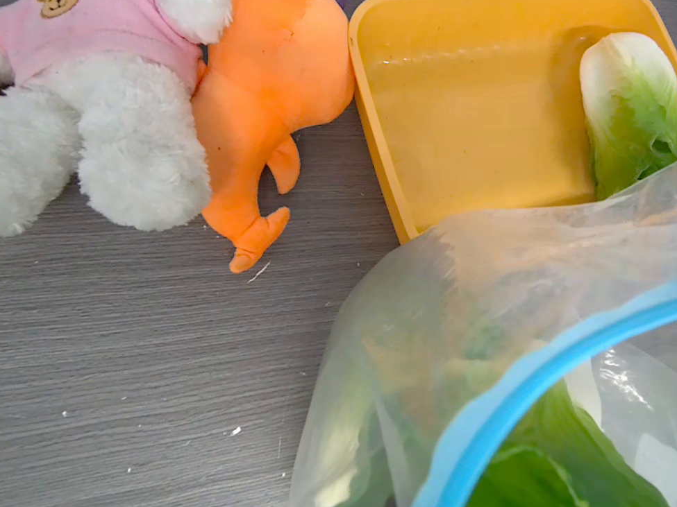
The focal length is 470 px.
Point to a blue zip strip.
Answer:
(521, 392)

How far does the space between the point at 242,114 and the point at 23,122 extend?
131 millimetres

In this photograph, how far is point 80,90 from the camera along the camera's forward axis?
330 millimetres

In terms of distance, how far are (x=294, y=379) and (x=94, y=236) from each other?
18.5 cm

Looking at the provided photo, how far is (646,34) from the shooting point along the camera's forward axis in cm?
46.1

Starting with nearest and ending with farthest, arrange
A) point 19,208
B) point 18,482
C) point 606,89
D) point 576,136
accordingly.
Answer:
point 19,208 < point 18,482 < point 606,89 < point 576,136

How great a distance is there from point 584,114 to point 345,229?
266 mm

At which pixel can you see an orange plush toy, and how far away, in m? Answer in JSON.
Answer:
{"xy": [269, 75], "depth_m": 0.352}

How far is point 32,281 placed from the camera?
1.238 ft

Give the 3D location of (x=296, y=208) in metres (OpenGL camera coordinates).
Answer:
(-0.034, 0.037, -0.418)

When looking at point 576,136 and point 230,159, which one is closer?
point 230,159

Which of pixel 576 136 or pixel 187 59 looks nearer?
pixel 187 59

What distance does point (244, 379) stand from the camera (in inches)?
14.77

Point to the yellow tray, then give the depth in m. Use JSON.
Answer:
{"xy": [449, 96], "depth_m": 0.462}

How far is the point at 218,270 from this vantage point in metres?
0.40

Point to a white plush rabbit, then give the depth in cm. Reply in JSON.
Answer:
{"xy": [89, 75], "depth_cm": 32.4}

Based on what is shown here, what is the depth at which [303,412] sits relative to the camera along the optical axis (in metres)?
0.37

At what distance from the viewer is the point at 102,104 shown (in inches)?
12.31

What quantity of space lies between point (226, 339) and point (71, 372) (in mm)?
105

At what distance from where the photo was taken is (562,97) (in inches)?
18.89

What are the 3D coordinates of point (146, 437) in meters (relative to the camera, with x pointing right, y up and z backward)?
(-0.134, -0.124, -0.357)
